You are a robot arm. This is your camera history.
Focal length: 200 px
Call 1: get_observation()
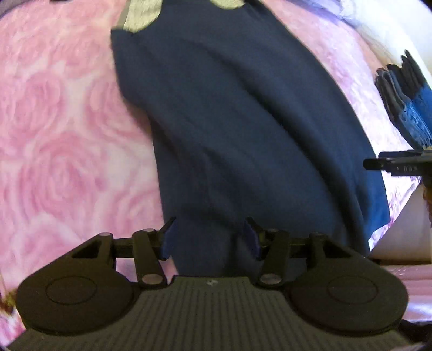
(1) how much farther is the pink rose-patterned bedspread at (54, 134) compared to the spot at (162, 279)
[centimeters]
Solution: 15.1 cm
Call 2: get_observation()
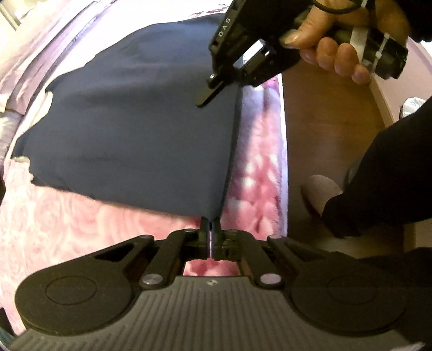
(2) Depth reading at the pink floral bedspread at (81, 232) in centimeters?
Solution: 23.8 cm
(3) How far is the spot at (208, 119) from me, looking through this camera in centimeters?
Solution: 23.6 cm
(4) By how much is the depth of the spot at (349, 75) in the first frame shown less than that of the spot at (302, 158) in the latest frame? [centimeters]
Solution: 32.8 cm
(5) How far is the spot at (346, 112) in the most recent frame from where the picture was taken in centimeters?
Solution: 84.6 cm
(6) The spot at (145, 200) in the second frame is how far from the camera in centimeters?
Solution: 22.3 cm
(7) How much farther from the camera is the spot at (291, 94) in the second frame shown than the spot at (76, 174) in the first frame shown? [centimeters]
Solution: 74.7 cm
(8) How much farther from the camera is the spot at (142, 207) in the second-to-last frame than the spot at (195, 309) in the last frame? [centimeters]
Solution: 17.6 cm
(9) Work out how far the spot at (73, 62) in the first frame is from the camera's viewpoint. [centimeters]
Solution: 24.4 cm
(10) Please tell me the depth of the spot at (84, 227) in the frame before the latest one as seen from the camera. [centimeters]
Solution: 19.9 cm
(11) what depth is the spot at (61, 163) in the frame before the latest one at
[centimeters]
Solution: 20.8 cm
